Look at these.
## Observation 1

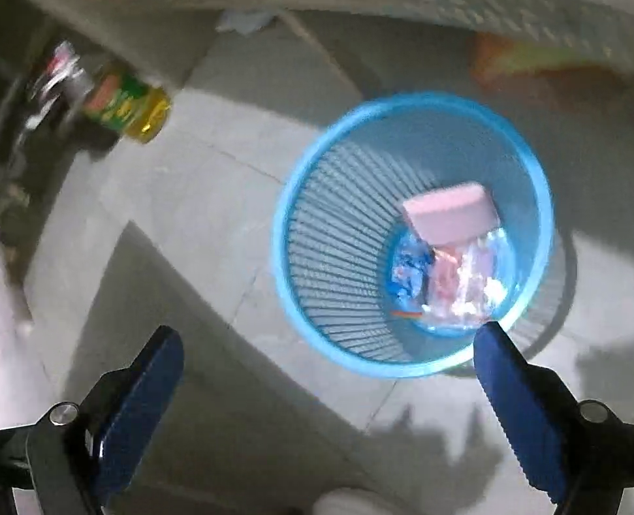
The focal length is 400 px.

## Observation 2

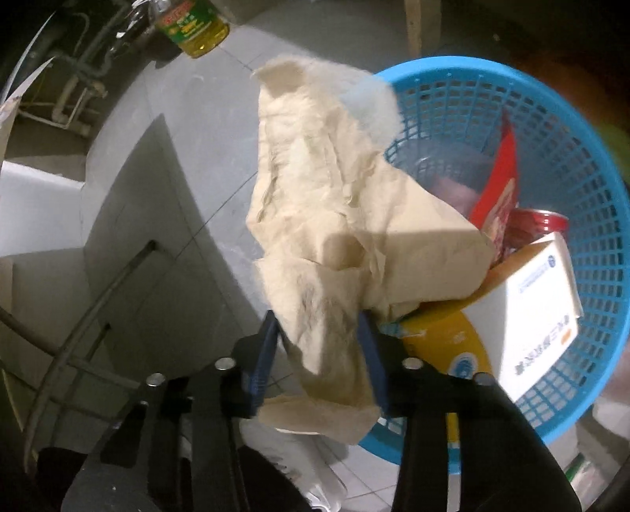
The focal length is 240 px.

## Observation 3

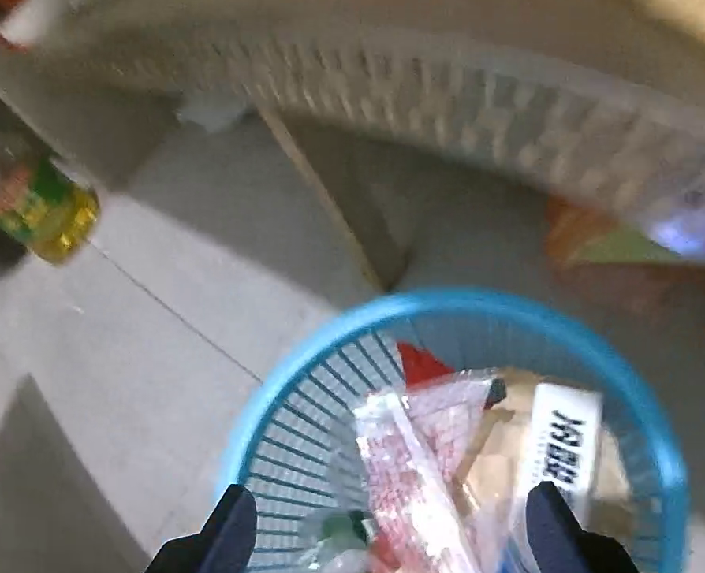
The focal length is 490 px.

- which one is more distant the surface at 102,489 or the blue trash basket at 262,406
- I'd go with the surface at 102,489.
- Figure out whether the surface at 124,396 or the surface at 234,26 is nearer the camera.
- That would be the surface at 234,26.
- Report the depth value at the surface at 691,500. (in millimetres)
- It's about 307 millimetres away.
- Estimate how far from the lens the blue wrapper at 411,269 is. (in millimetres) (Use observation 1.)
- Depth: 467 millimetres.
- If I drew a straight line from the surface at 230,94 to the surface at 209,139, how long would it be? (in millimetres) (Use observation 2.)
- That's roughly 139 millimetres.
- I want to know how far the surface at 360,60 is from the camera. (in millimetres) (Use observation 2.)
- Around 371 millimetres.
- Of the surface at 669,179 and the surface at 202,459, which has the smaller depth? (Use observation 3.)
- The surface at 669,179, I think.
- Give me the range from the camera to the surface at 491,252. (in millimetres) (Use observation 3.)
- Its depth is about 491 millimetres.
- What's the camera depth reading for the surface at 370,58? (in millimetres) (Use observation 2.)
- That's 366 millimetres.
